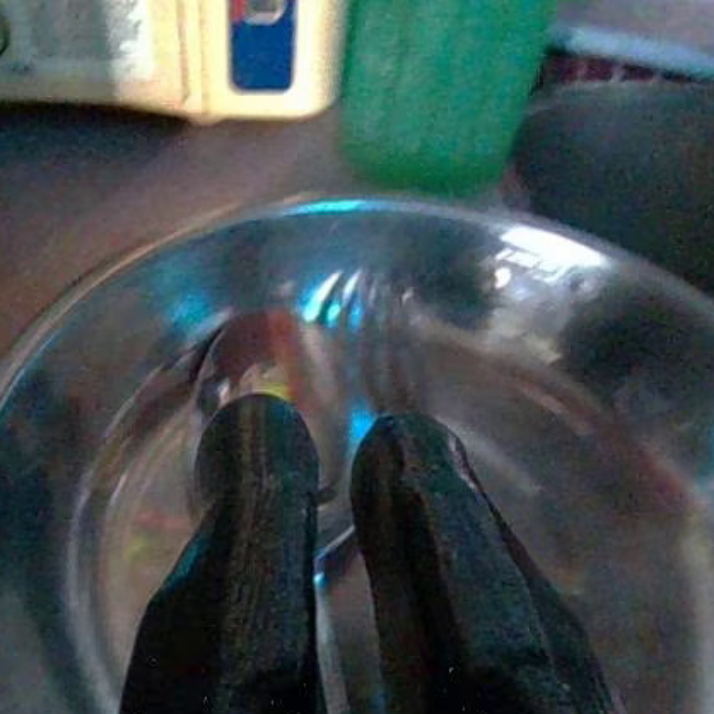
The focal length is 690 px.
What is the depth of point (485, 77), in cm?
20.6
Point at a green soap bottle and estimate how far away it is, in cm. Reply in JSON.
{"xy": [441, 72], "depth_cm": 20.2}
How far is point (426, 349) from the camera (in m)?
0.175
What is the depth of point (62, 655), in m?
0.121
